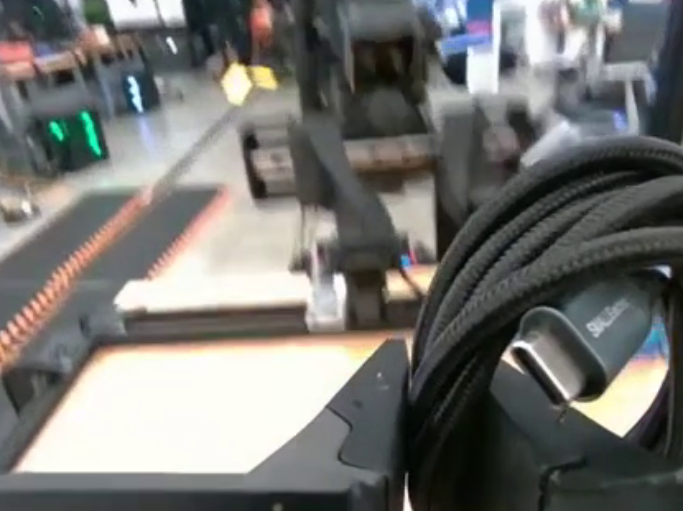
How far from the camera would you say the small coil @ [590, 271] is in metres? Digits only. 0.075
What is the Euclidean distance between the surface at [425, 452] and the silver plug @ [571, 345] in metres? Digits only. 0.029
Tell me if the silver plug @ [571, 345] is beyond 0.05 meters from the camera. Yes.
